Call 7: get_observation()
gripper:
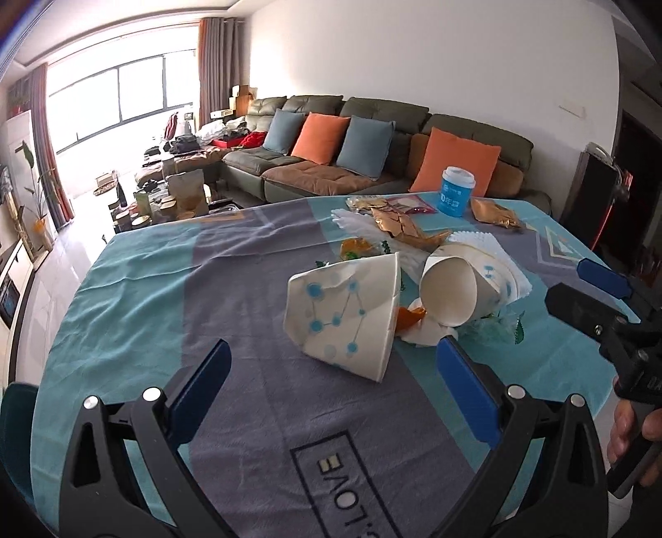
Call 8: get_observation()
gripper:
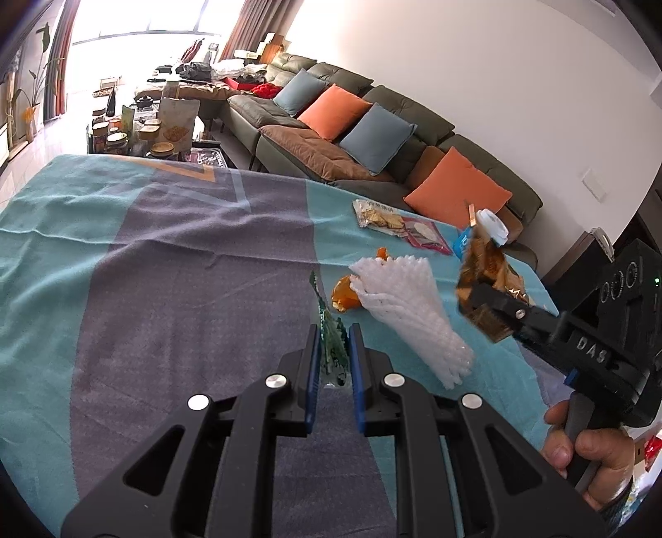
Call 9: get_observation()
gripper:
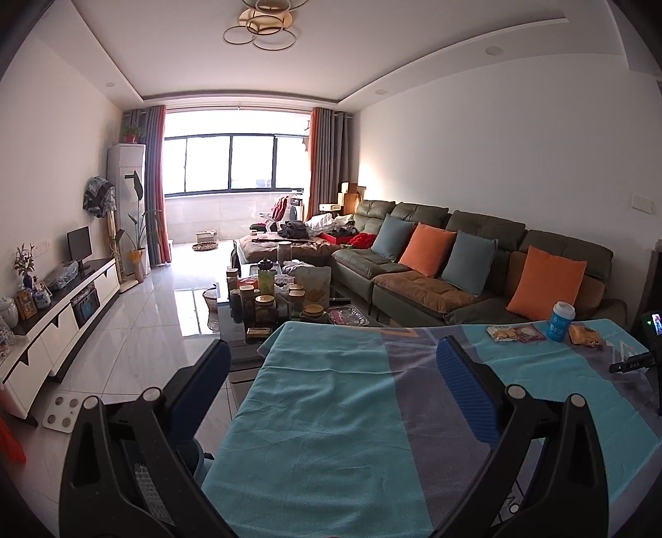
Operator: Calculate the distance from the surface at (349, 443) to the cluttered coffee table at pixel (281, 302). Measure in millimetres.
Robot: 941 mm.
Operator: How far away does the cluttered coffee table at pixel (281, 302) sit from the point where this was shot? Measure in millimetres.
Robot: 1130 mm.
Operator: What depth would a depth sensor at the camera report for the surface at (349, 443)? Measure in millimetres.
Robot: 224 mm.
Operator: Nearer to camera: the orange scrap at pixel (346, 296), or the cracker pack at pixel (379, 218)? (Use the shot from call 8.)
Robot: The orange scrap.
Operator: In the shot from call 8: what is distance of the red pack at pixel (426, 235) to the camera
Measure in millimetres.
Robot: 320 mm.
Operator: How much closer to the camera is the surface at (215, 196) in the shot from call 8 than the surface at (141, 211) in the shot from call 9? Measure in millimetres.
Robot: 2324 mm.
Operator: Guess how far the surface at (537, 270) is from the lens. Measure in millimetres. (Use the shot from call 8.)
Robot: 1250 mm.
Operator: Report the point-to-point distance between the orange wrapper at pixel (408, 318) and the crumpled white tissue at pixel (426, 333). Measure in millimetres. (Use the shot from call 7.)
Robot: 18 mm.
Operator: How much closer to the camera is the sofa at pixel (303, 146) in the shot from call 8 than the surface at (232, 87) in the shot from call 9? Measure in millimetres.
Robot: 1272 mm.
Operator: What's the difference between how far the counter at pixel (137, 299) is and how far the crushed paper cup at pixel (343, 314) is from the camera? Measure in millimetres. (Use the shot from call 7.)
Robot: 37 mm.
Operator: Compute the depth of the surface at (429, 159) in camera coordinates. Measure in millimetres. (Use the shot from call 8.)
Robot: 1310 mm.
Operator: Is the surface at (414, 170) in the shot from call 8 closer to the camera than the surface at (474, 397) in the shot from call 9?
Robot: Nope.
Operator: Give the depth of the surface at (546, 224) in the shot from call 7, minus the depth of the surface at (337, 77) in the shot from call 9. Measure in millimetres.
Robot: -2024 mm.
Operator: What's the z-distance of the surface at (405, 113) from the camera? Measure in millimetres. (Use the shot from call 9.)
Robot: 2618 mm.
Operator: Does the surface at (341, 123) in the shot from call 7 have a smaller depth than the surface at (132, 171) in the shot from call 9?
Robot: Yep.
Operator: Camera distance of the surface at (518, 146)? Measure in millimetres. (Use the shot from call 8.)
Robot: 1132 mm.
